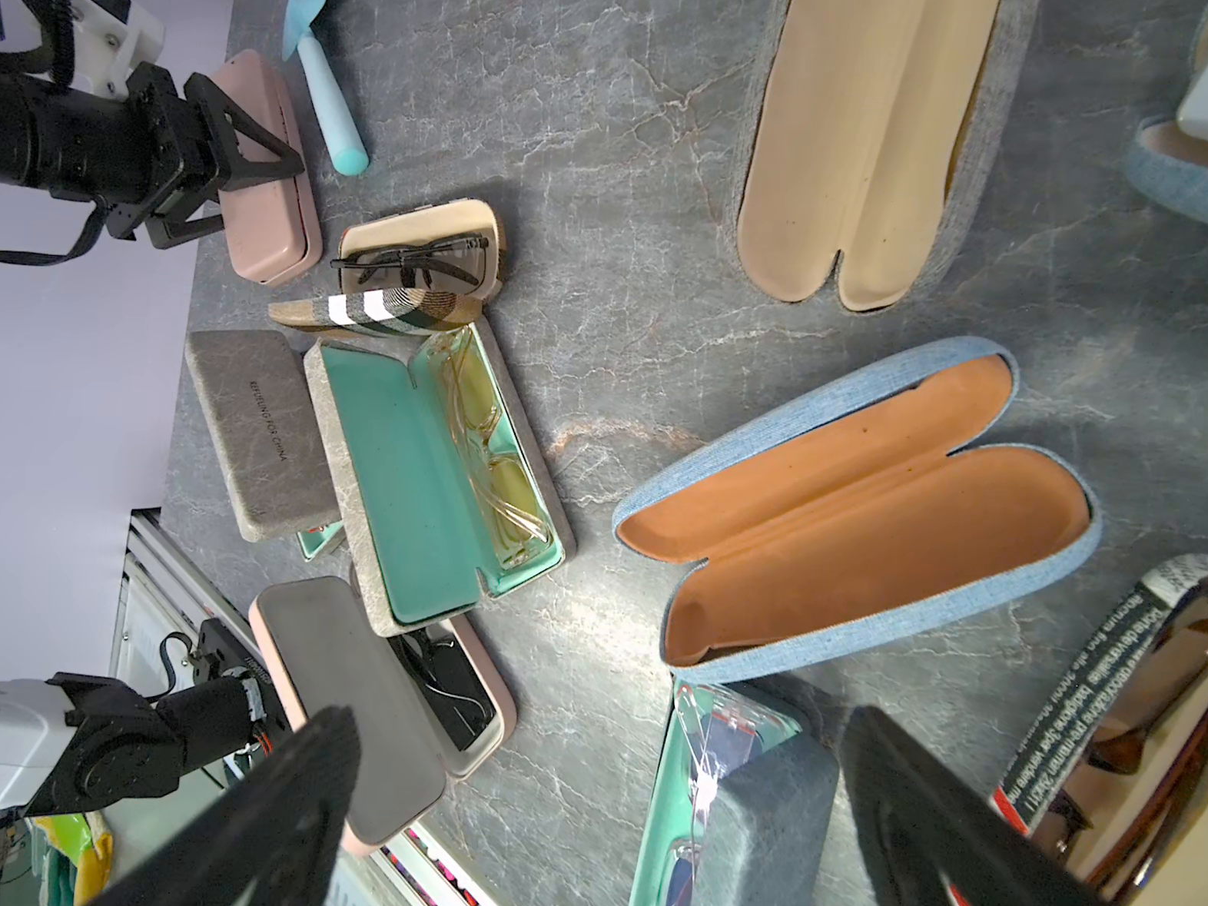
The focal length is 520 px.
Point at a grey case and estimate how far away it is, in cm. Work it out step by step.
Position in the image: (243, 365)
Endpoints: (234, 330), (293, 532)
Size in the image = sqrt((293 - 234)^2 + (532 - 330)^2) = 210 px
Physical size ≈ 15.7 cm
Distance from the camera = focal length * physical size / size in the image = 520 * 15.7 / 210 = 38.9 cm
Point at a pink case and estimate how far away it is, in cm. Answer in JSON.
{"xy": [274, 237], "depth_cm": 38.3}
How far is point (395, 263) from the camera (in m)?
0.337
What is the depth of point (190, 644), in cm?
53.2
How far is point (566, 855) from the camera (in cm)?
30.4
